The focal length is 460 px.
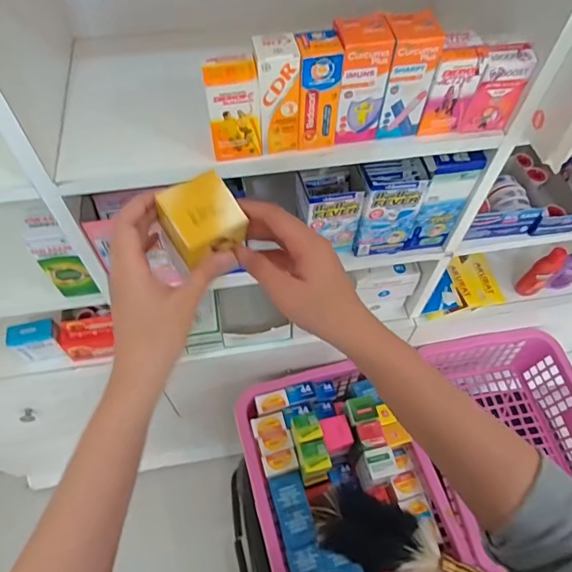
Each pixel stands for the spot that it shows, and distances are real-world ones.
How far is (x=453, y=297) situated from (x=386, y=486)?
36.1 centimetres

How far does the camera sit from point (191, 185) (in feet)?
1.057

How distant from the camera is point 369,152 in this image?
50.6 centimetres

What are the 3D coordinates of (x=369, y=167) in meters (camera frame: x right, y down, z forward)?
(0.105, -0.150, 0.574)

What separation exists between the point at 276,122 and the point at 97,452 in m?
0.324

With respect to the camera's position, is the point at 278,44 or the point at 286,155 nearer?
the point at 278,44

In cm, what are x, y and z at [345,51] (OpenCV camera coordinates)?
(5.2, -20.5, 39.6)

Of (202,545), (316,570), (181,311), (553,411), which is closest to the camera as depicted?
(181,311)

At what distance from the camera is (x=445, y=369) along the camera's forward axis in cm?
98.6

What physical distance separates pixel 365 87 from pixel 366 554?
707mm

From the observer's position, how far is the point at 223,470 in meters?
1.291

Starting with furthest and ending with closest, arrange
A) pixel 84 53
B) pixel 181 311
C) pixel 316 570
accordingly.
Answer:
pixel 316 570 → pixel 84 53 → pixel 181 311

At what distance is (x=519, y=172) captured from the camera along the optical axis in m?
0.694

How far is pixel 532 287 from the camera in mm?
869

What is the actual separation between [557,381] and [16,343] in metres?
1.013

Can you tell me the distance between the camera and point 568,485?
0.337 meters

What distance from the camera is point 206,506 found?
1281mm

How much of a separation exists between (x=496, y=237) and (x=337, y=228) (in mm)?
260

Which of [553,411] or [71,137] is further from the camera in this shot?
[553,411]

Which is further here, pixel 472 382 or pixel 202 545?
pixel 202 545

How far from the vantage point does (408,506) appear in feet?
2.634

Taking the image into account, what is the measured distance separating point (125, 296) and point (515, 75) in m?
0.410

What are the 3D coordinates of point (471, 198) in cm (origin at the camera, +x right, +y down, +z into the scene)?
(24.0, -11.4, 59.0)
